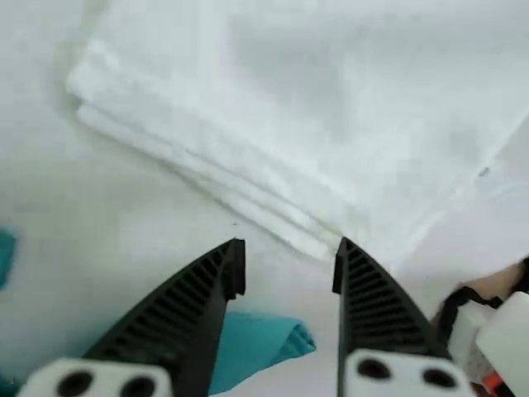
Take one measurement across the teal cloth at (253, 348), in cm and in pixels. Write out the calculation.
Actual size ≈ 3.8 cm
Endpoints: (236, 311), (263, 370)
Size in pixels = √((263 − 236)² + (370 − 311)²) = 65 px
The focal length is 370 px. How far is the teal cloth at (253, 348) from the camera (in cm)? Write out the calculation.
Depth = focal length × actual size ÷ size in pixels = 370 × 3.8 ÷ 65 = 21.6 cm
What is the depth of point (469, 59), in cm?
15.6
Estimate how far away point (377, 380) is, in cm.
7.4
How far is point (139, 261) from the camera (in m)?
0.181
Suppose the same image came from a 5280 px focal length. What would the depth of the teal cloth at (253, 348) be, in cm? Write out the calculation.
Depth = focal length × actual size ÷ size in pixels = 5280 × 3.8 ÷ 65 = 308.7 cm
